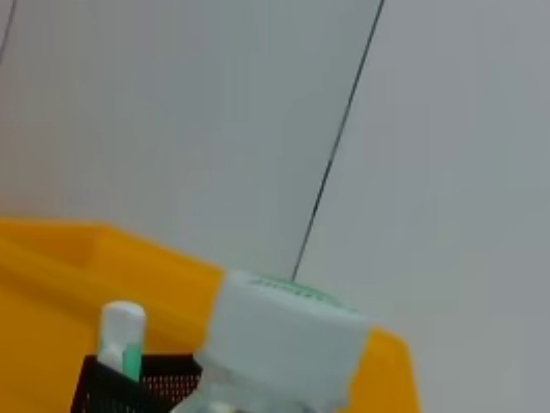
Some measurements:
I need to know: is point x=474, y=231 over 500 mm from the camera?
yes

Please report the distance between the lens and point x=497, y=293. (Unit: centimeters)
91.3 cm, roughly.

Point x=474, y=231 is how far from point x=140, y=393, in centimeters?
Just about 53.6 cm.

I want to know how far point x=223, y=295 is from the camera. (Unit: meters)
Point x=223, y=295 sits about 0.254 m away.

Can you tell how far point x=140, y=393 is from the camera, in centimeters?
The depth is 42.2 cm.

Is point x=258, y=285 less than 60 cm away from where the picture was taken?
yes

